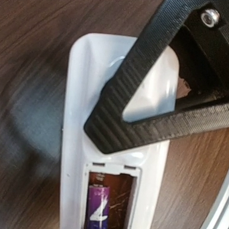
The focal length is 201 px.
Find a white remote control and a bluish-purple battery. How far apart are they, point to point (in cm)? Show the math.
White remote control: at (76, 110), depth ≈ 8.3 cm
Bluish-purple battery: at (98, 225), depth ≈ 8.9 cm
Difference in the image plane ≈ 5.3 cm
Depth difference = 8.9 - 8.3 = 0.6 cm
Total distance = √(difference in the image plane² + depth difference²) = √(5.3² + 0.6²) = 5.3 cm
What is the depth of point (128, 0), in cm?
22.2
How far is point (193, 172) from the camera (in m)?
0.211
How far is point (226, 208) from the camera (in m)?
0.219
